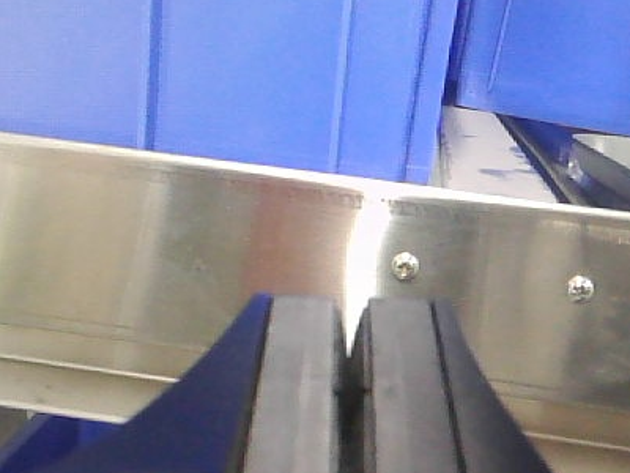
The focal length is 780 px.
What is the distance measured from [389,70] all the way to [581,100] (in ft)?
0.92

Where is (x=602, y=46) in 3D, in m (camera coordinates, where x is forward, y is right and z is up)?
(0.512, 0.193, 0.127)

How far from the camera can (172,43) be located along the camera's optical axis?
29.1 cm

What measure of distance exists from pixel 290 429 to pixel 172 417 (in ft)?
0.04

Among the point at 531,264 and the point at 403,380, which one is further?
the point at 531,264

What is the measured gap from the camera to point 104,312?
0.27 metres

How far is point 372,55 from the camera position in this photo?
0.29 m

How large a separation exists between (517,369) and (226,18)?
16.3 cm

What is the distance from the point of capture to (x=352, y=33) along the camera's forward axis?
0.942 feet

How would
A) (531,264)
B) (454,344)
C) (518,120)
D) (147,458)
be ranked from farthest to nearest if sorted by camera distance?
(518,120) → (531,264) → (454,344) → (147,458)

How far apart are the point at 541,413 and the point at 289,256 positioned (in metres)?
0.10

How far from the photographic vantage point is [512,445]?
3.39 inches

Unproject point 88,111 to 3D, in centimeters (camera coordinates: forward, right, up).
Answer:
(30.1, -8.8, 4.9)

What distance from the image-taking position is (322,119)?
0.30 metres

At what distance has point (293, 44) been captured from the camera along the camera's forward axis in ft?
0.95

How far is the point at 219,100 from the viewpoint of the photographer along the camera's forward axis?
0.30 m

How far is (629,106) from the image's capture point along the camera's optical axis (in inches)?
20.54

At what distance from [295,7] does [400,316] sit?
198mm

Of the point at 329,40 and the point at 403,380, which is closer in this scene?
the point at 403,380

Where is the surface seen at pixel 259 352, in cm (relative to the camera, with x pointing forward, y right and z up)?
(10.0, -0.7, -1.5)

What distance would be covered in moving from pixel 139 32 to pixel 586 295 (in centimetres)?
18.5

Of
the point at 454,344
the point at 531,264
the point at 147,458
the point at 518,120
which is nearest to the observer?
the point at 147,458

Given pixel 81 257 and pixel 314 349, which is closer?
pixel 314 349
